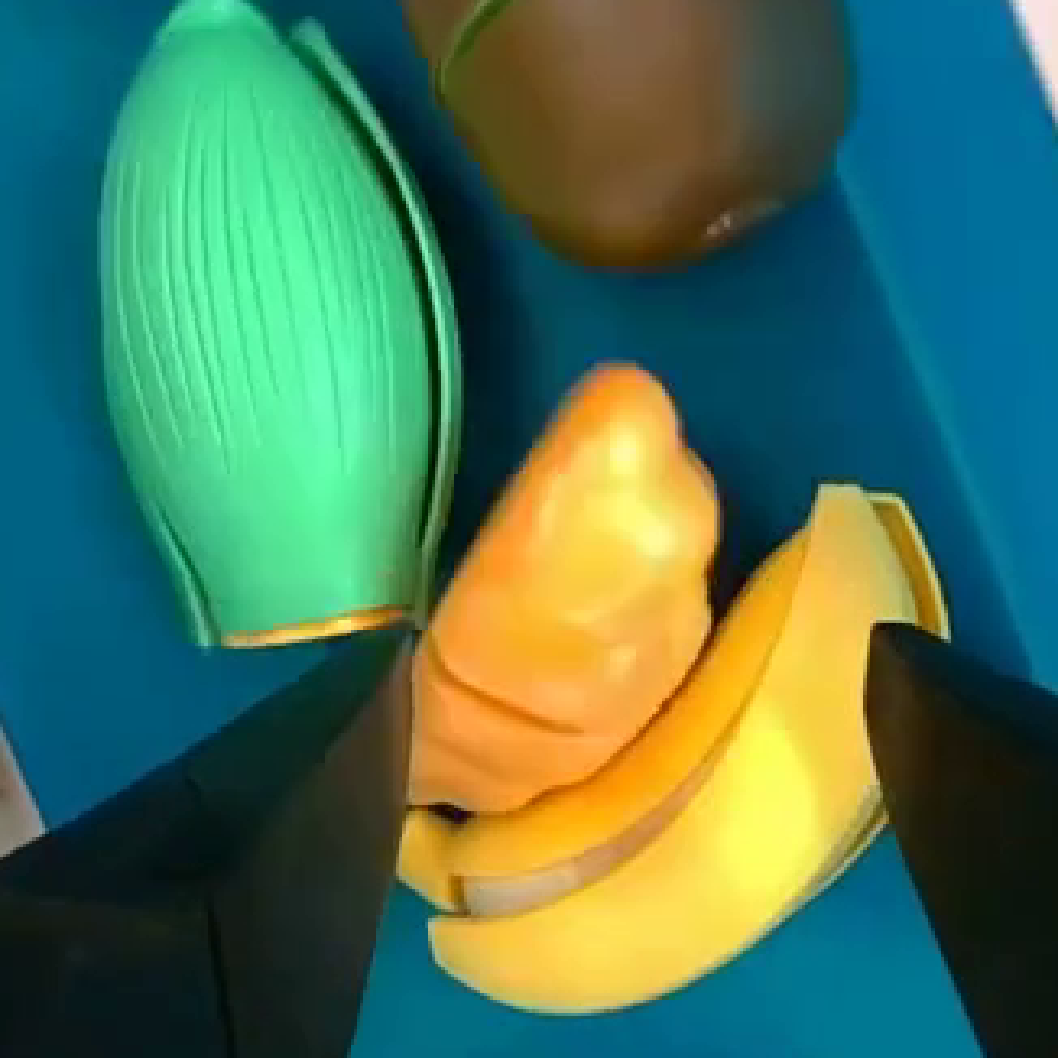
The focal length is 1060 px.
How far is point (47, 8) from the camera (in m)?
0.155
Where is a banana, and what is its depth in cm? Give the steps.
Position in the image: (608, 890)
Endpoints: (459, 977), (939, 595)
Apparent size = √((939 − 459)² + (977 − 595)²) = 613 px
Real size ≈ 8.7 cm
Depth = focal length × real size / apparent size = 1060 × 8.7 / 613 = 15.0 cm
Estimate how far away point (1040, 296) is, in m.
0.114
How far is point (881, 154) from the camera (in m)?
0.152
